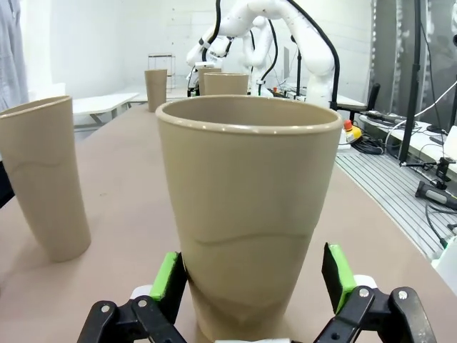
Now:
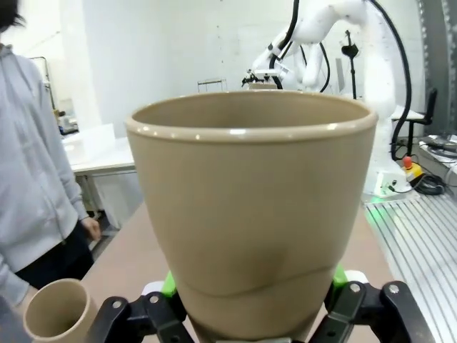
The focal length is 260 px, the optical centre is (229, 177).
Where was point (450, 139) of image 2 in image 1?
[390, 115]
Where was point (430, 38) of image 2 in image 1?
[379, 41]
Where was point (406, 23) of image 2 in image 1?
[358, 26]
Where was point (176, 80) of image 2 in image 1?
[125, 57]
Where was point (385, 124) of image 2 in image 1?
[328, 83]
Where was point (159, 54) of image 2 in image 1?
[113, 29]
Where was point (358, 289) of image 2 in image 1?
on the gripper
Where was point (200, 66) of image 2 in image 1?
[150, 45]
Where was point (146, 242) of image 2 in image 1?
[100, 152]
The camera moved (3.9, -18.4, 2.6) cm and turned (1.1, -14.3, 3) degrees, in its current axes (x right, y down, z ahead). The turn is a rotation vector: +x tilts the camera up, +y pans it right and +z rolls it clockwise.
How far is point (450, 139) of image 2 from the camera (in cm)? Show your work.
Same point in image 1: (390, 115)
Lens distortion: too large to triangulate
Depth by eye ≈ 90.7 cm
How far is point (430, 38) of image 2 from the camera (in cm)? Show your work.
Same point in image 1: (379, 41)
Lens distortion: too large to triangulate
Depth by eye ≈ 241.0 cm
